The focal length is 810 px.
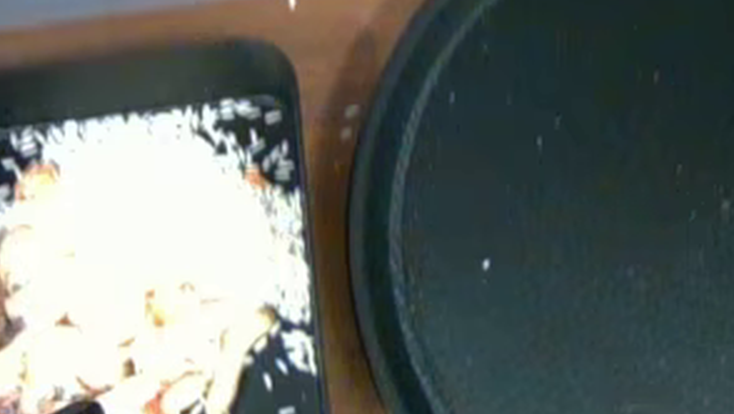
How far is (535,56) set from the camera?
0.37 m

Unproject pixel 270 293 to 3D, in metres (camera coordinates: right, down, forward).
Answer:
(-0.038, 0.035, 0.354)

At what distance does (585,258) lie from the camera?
0.34 metres

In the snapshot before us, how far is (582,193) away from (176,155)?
0.591ft

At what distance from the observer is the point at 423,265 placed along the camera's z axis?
1.152 ft

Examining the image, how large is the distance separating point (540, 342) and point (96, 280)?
0.590 feet

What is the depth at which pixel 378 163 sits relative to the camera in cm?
35.6

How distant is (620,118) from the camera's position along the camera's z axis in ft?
1.18

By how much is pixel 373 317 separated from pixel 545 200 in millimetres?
91

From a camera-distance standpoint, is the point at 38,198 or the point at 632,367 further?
the point at 38,198

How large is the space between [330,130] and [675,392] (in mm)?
189

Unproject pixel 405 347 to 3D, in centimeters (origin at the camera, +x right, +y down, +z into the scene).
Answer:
(1.7, 5.7, 33.8)

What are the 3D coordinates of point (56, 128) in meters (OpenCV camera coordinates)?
(-0.135, -0.036, 0.389)

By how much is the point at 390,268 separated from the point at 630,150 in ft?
0.39

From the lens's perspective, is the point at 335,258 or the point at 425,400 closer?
the point at 425,400

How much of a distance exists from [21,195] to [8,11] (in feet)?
0.28

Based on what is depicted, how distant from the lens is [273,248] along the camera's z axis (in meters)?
0.36

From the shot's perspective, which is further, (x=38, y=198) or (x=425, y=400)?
(x=38, y=198)

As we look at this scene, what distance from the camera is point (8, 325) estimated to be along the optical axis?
0.36 m

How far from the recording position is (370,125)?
1.176ft

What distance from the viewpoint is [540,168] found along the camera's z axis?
0.36 meters
